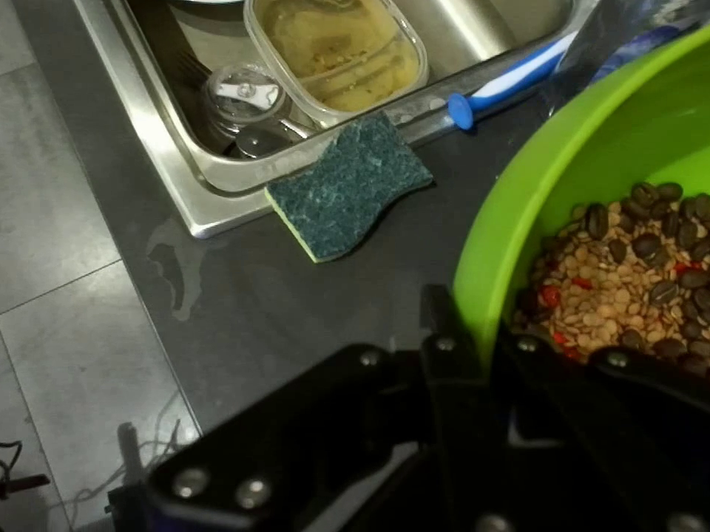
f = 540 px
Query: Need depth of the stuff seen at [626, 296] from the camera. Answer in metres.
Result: approx. 0.221 m
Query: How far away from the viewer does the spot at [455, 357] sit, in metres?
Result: approx. 0.122 m
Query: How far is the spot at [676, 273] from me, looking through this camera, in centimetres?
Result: approx. 22.7 cm
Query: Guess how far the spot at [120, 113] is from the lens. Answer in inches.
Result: approx. 16.4 in
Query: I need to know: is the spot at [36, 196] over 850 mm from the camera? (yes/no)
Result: yes
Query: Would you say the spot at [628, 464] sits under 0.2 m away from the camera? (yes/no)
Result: yes
